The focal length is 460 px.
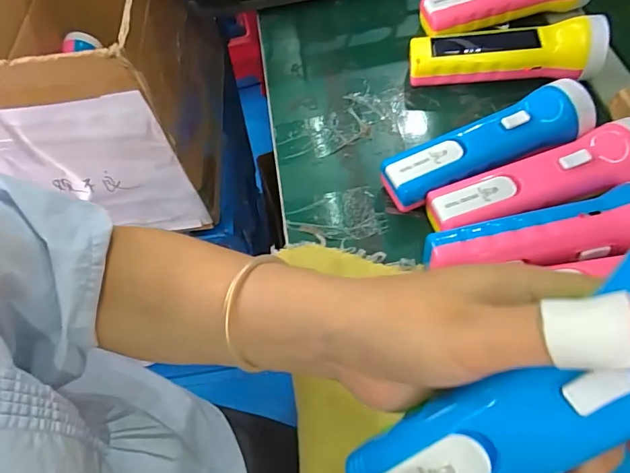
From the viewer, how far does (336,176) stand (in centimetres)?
39.6

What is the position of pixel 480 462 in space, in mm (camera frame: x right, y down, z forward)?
(59, 80, 163)

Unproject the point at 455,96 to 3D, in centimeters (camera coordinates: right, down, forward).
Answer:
(13.1, -13.1, 42.6)

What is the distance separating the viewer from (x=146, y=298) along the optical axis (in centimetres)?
26.3

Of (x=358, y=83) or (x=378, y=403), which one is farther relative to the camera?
(x=358, y=83)

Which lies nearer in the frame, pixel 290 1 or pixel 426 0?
pixel 426 0

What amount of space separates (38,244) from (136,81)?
0.633ft

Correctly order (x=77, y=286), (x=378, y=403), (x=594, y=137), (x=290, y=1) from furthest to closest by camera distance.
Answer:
(x=290, y=1), (x=594, y=137), (x=77, y=286), (x=378, y=403)

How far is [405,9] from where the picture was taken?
0.496 m

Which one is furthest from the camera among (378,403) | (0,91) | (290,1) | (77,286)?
(290,1)

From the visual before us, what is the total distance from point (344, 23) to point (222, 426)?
16.83 inches

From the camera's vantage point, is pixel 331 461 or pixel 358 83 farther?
pixel 358 83

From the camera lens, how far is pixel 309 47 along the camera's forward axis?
48.6 centimetres

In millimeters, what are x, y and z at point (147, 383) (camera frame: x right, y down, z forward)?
(-151, 132, 413)

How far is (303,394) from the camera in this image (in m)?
0.304

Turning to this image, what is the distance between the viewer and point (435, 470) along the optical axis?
0.560ft

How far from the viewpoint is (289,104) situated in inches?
17.38

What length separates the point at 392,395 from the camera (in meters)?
0.189

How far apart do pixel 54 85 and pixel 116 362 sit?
248 mm

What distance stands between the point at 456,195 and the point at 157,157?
0.971ft

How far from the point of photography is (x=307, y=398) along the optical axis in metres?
0.301

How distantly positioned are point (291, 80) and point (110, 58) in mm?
170

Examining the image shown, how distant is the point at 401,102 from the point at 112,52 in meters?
0.252
